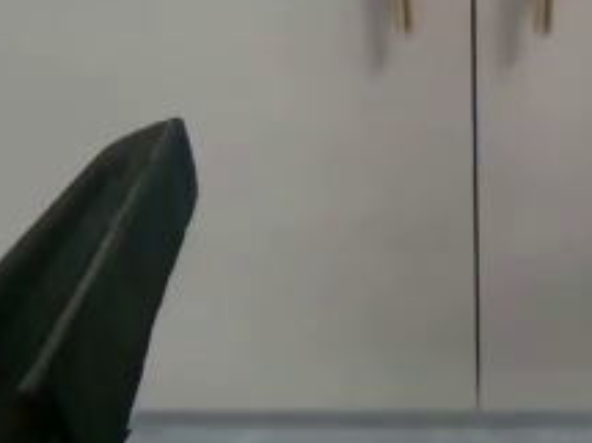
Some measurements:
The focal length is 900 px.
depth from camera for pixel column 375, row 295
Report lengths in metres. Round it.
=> 0.76 m
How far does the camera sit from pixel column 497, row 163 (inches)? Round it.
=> 25 in
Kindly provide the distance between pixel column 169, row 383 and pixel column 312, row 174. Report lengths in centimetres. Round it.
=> 32 cm
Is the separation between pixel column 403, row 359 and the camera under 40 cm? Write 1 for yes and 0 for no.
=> 0
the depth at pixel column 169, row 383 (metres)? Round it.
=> 0.89 m
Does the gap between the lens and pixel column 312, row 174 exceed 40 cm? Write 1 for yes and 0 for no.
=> 1
